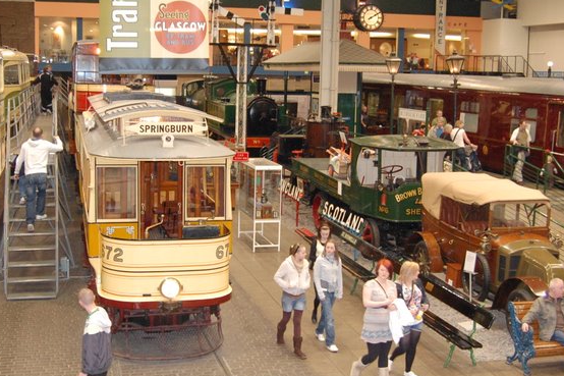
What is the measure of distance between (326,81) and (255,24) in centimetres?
1569

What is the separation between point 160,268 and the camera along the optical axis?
33.9 feet

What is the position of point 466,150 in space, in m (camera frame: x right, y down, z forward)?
(4.56, -0.94, 19.30)

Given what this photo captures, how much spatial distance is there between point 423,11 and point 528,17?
5783mm

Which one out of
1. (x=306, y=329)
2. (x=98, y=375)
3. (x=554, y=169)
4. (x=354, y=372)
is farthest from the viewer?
(x=554, y=169)

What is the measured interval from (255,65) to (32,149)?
878 cm

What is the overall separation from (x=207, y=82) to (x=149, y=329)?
23606 millimetres

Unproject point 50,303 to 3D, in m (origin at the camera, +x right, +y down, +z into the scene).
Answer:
(-3.98, 1.97, 13.17)

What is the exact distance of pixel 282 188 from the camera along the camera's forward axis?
18.5m

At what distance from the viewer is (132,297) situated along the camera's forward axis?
10.3 m

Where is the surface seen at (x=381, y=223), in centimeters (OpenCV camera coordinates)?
(207, 74, 1635)

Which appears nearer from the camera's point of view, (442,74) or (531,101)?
(531,101)

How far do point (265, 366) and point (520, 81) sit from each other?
52.7ft

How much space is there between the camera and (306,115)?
1223 inches

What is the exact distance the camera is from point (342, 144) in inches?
834

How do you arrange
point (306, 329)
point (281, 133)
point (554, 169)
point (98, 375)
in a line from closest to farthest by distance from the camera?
point (98, 375) → point (306, 329) → point (554, 169) → point (281, 133)

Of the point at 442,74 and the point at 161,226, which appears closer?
the point at 161,226

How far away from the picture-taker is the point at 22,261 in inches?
628

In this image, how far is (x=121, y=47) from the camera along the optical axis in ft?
39.9

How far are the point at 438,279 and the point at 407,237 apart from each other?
9.78 feet

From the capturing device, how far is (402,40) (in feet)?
144

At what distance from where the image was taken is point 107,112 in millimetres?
12981

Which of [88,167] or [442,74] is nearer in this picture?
[88,167]
